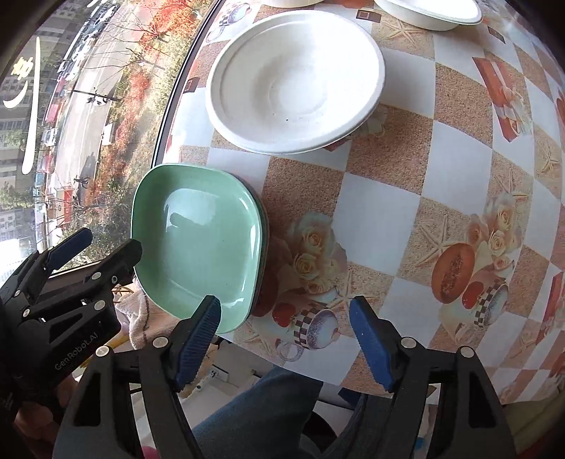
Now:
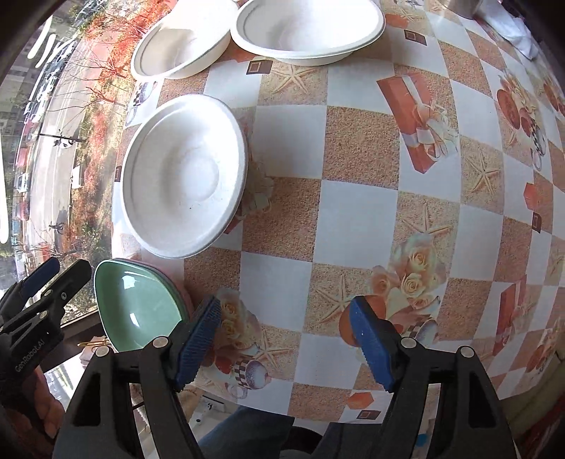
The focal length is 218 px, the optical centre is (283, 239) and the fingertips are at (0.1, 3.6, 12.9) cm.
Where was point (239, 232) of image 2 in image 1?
[345, 152]
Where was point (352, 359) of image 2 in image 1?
[435, 318]
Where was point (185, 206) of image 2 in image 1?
[281, 117]
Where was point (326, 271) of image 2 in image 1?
[432, 208]
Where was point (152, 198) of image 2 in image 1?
[244, 97]
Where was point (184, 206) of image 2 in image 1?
[279, 117]
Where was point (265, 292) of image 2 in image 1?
[364, 223]
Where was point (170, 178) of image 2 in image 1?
[266, 88]
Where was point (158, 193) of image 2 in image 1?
[250, 96]
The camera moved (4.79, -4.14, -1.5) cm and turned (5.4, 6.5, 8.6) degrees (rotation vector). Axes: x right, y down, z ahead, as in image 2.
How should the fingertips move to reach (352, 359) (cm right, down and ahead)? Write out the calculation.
Match in image 1: (435, 318)
Lens distortion: too large to triangulate
Estimated depth: about 14.3 cm
Right of the camera: about 5.3 cm
Down from the camera: about 9.2 cm
From the fingertips = (right, down, depth) - fingertips = (5.3, 9.2, 14.3) - (0.1, 3.6, 12.9) = (5.2, 5.6, 1.4) cm
Between the fingers? no
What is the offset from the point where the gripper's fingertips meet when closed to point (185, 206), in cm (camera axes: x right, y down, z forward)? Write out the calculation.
Match in image 1: (281, 117)
Lens distortion: too large to triangulate
Estimated depth: about 14.4 cm
Right of the camera: about -7.0 cm
Down from the camera: about -2.4 cm
From the fingertips = (right, down, depth) - fingertips = (-7.0, -2.4, 14.4) - (0.1, 3.6, 12.9) = (-7.1, -6.0, 1.5) cm
Between the fingers? no
